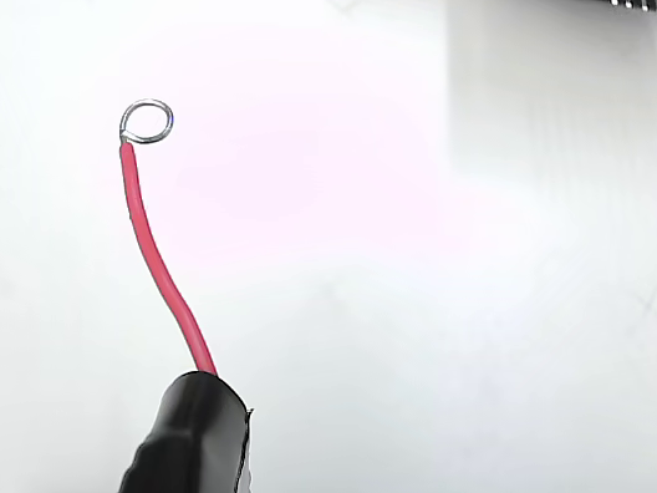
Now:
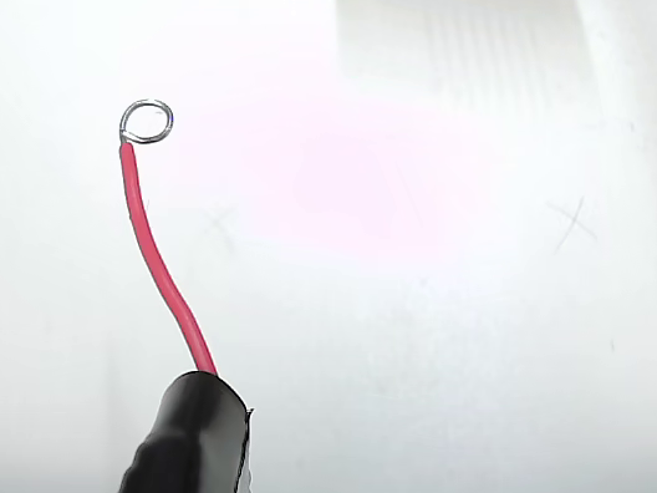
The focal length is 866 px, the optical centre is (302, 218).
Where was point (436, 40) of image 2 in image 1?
[541, 132]
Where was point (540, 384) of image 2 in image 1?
[606, 453]
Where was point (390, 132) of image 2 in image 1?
[495, 216]
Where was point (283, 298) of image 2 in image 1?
[389, 360]
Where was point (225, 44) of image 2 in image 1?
[350, 118]
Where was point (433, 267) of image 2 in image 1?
[524, 342]
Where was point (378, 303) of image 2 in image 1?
[473, 371]
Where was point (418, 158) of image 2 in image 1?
[518, 242]
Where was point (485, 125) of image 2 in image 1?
[579, 215]
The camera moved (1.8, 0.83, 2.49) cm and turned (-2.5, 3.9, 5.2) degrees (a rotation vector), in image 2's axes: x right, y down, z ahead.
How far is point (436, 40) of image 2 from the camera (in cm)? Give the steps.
Match in image 1: (541, 132)
Lens distortion: too large to triangulate
Estimated depth ≈ 28.9 cm
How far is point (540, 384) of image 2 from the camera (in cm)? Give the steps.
Match in image 1: (606, 453)
Lens distortion: too large to triangulate
Estimated depth ≈ 23.9 cm
